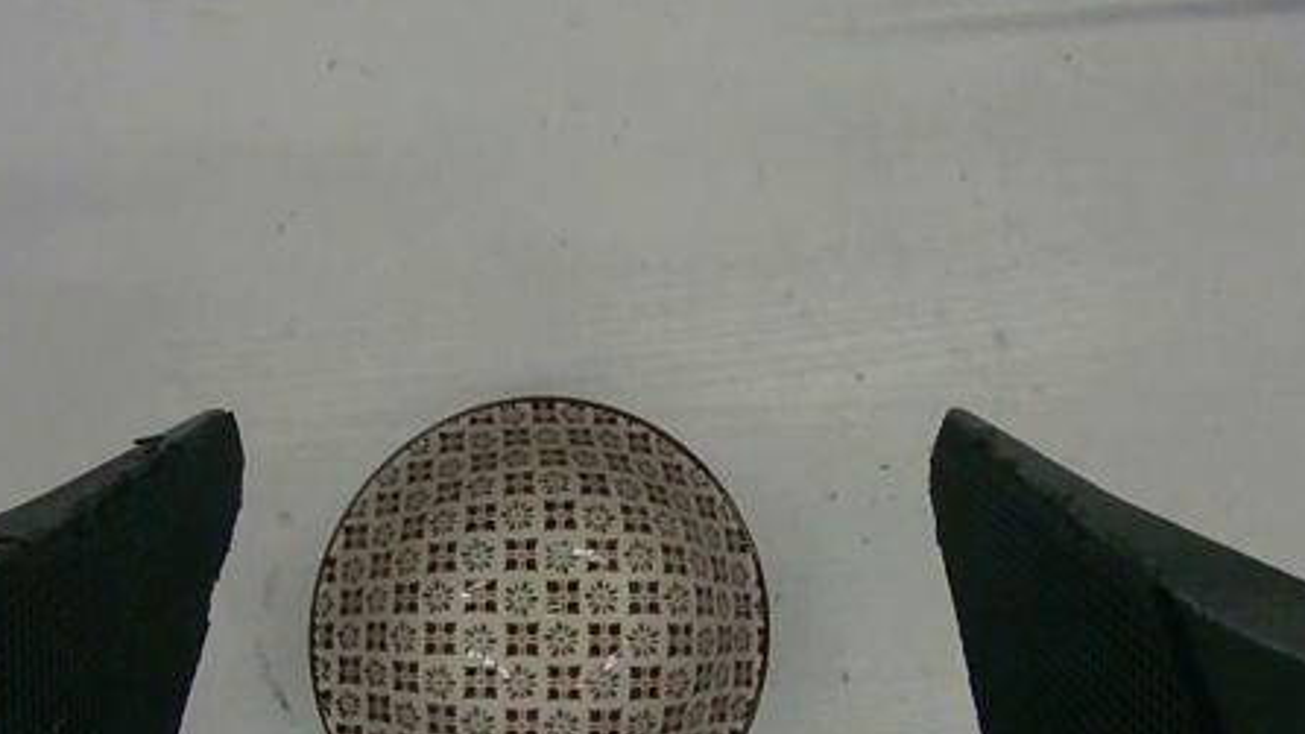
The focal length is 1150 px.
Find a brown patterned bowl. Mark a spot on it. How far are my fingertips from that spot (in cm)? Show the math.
Where the fingertips would meet: pixel (573, 496), depth ≈ 14.8 cm
Brown patterned bowl: pixel (542, 598), depth ≈ 33.8 cm
Forward = object depth − fingertip depth = 33.8 − 14.8 = 19.0 cm
Right of the fingertips ≈ -2.0 cm
Down from the fingertips ≈ 6.2 cm
Straight-line distance = √(forward² + right² + down²) = √(19.0² + (-2.0)² + 6.2²) = 20.1 cm
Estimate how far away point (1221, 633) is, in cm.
7.8
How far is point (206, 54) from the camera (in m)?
0.39
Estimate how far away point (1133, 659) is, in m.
0.09
